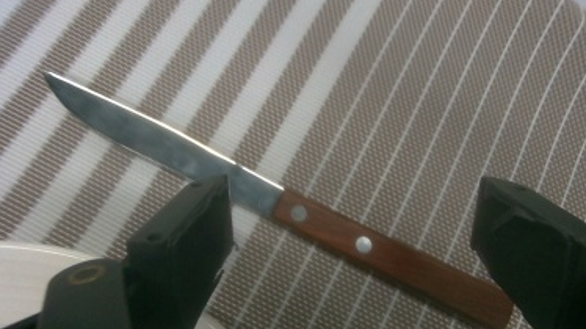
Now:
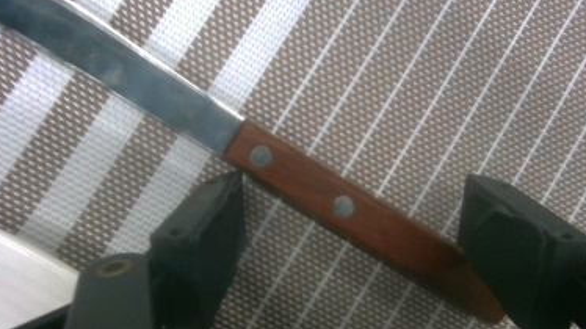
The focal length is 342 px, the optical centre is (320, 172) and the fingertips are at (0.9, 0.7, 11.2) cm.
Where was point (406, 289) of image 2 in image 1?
[420, 314]
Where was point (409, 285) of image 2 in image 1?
[422, 311]
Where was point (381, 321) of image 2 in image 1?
out of view
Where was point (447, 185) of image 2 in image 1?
[442, 226]
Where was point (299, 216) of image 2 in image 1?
[329, 260]
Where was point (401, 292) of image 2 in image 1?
[417, 317]
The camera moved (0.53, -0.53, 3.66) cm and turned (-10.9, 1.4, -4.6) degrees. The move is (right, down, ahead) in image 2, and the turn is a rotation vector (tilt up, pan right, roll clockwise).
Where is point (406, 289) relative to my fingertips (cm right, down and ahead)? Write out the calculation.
Same point in image 1: (420, 314)
Lens distortion: small
Without the rotation = (420, 314) rotated by (10.9, -1.4, 4.6) degrees = (397, 249)
Parallax in y = 249 - 289 = -40 px
Pixels from centre = 249 - 172 = 77 px
Depth = (focal length * move down - pixels from centre * move ahead) / parallax = (342 * (-0.53) - 77 * 3.66) / (-40) = (-181.26 - 281.82) / (-40) = -463.08 / (-40) = 11.6 cm
Right of the camera = (x - centre x) * depth / focal length = (406 - 320) * 11.6 / 342 = 2.9 cm
Down from the camera = (y - centre y) * depth / focal length = (289 - 172) * 11.6 / 342 = 4.0 cm
From the fingertips = (right, down, depth) - fingertips = (2.9, 4.0, 11.6) - (0.9, 0.7, 11.2) = (2.0, 3.3, 0.4) cm
Between the fingers? no
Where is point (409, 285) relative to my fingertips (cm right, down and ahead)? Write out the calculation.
Same point in image 1: (422, 311)
Lens distortion: small
Without the rotation = (422, 311) rotated by (10.9, -1.4, 4.6) degrees = (399, 246)
Parallax in y = 246 - 285 = -39 px
Pixels from centre = 246 - 172 = 74 px
Depth = (focal length * move down - pixels from centre * move ahead) / parallax = (342 * (-0.53) - 74 * 3.66) / (-39) = (-181.26 - 270.84) / (-39) = -452.1 / (-39) = 11.6 cm
Right of the camera = (x - centre x) * depth / focal length = (409 - 320) * 11.6 / 342 = 3.0 cm
Down from the camera = (y - centre y) * depth / focal length = (285 - 172) * 11.6 / 342 = 3.8 cm
From the fingertips = (right, down, depth) - fingertips = (3.0, 3.8, 11.6) - (0.9, 0.7, 11.2) = (2.1, 3.1, 0.4) cm
Between the fingers? no
